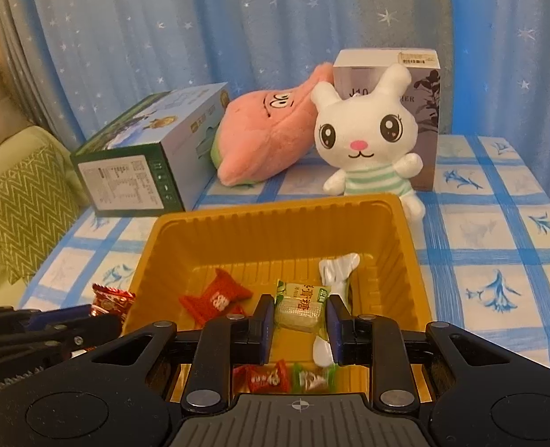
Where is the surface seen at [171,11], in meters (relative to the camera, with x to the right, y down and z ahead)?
(-0.248, -0.484, 0.621)

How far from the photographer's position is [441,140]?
53.3 centimetres

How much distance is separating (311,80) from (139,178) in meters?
0.28

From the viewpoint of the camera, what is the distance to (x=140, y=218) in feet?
1.65

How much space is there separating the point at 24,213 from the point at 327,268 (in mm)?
1088

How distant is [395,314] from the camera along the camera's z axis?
271mm

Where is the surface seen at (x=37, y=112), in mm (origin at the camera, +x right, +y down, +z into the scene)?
(-1037, -475, 1099)

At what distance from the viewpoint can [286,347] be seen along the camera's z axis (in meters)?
0.29

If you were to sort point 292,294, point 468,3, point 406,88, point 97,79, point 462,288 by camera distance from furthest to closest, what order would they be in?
point 97,79, point 468,3, point 406,88, point 462,288, point 292,294

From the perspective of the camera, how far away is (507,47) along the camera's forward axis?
41.6 centimetres

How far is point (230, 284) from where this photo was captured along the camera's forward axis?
335 millimetres

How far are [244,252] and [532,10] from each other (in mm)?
609

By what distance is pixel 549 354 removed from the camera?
21.4 centimetres

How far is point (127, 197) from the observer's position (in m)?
0.49

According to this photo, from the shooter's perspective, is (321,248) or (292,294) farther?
(321,248)

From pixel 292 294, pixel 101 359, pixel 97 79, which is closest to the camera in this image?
pixel 101 359

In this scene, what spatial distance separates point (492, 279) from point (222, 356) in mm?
334

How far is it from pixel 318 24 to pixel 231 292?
0.55m

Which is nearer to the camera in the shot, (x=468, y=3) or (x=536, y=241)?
(x=536, y=241)

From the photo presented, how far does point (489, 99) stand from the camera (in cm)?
49.7

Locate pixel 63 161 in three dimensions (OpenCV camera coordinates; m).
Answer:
(-0.834, -0.241, 1.088)

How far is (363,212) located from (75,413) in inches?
12.22

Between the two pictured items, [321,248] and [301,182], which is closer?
[321,248]
